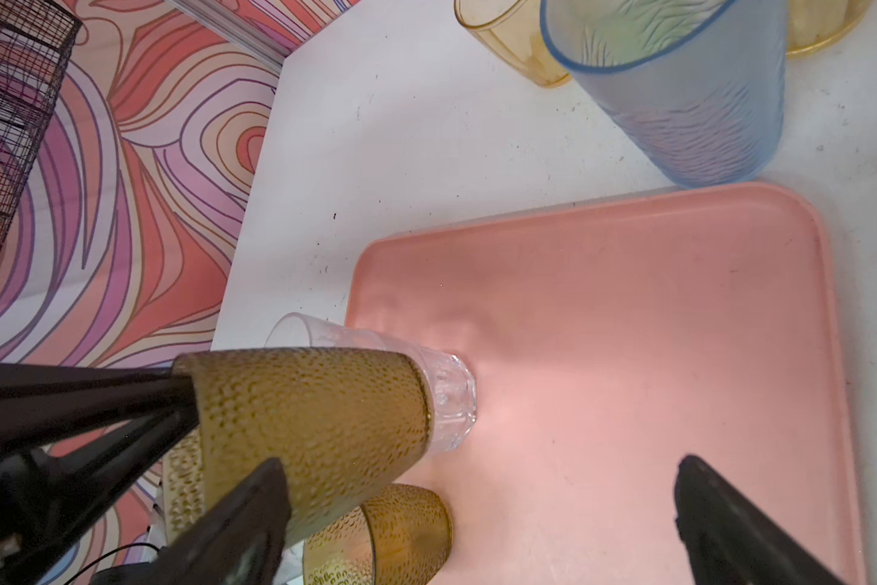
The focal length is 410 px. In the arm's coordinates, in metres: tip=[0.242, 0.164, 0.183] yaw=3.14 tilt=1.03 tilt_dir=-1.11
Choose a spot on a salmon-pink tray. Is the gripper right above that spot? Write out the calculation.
Salmon-pink tray: pixel (636, 323)
Spot straight below the gripper: (671, 457)
Offset right in the picture: about -0.008 m
Offset up in the picture: about 0.070 m
Picture right, in the arm's axes = (cos(yaw), sin(yaw)) = (cos(3.14), sin(3.14)) = (-1.000, 0.002)
Picture up, in the arm's axes = (-sin(yaw), cos(yaw)) = (-0.002, -1.000)
Move = offset right * picture right + offset up * picture up = -0.008 * (-1.000, 0.002) + 0.070 * (-0.002, -1.000) = (0.008, -0.070) m
Target = tip + move = (0.242, 0.164) + (0.008, -0.070) = (0.250, 0.094) m
Distance to move = sqrt(0.008^2 + (-0.070)^2) = 0.070 m
Lined up (within 0.02 m)? 0.070 >= 0.02, so no
